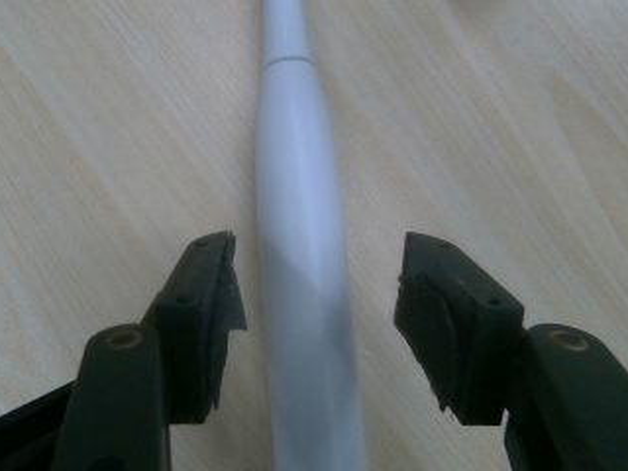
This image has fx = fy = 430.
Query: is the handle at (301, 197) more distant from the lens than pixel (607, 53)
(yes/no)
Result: no
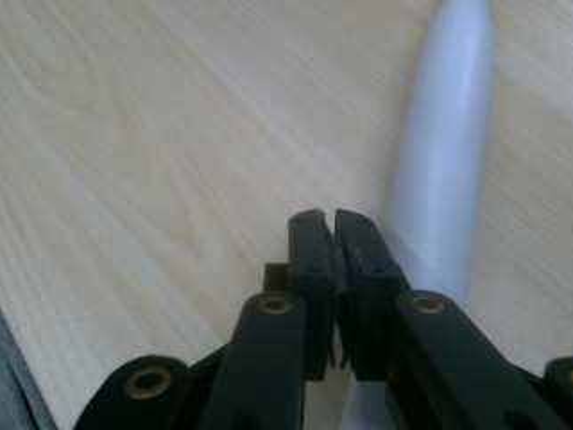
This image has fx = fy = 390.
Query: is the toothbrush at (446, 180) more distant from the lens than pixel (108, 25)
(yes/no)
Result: no
